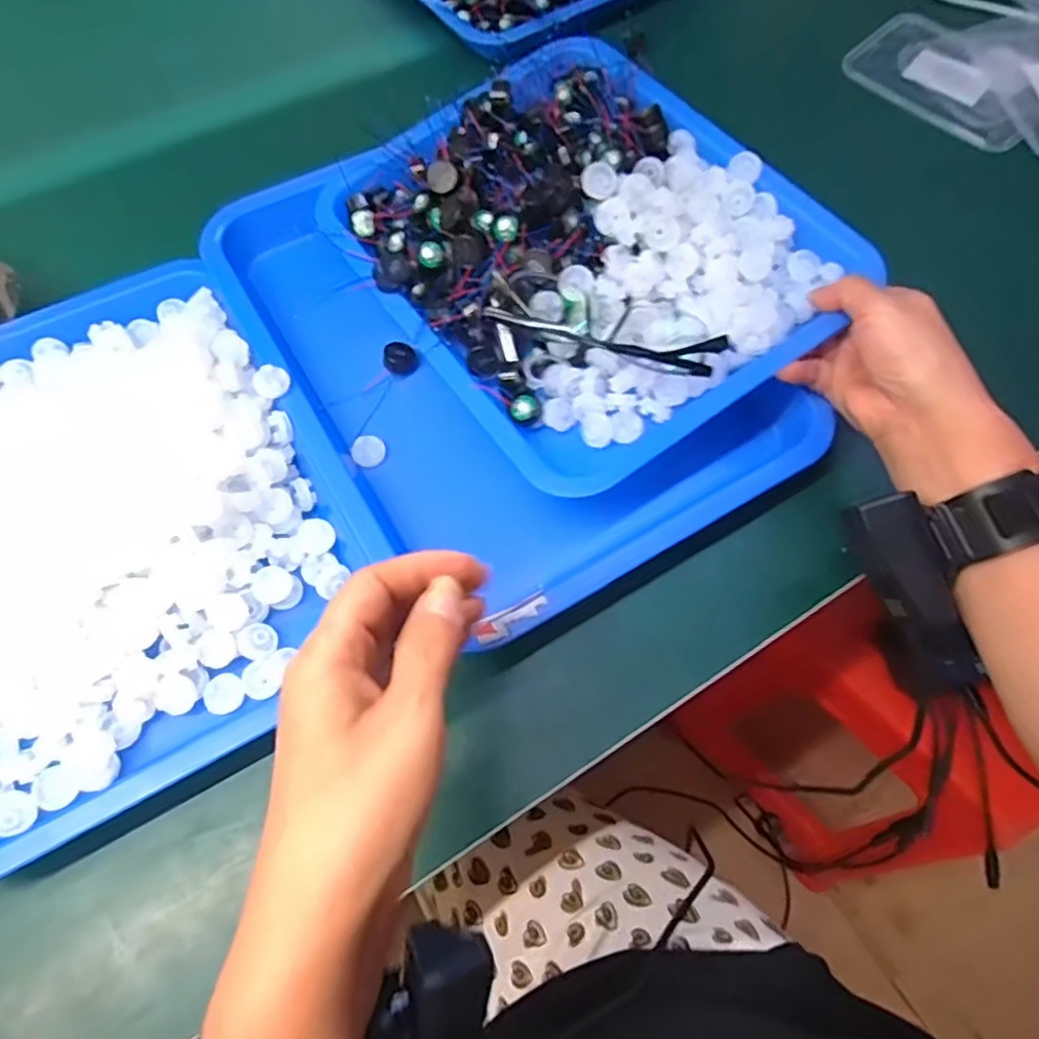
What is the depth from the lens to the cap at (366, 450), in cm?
43.1
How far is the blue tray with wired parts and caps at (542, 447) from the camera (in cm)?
43.9
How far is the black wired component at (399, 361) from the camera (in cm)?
45.3
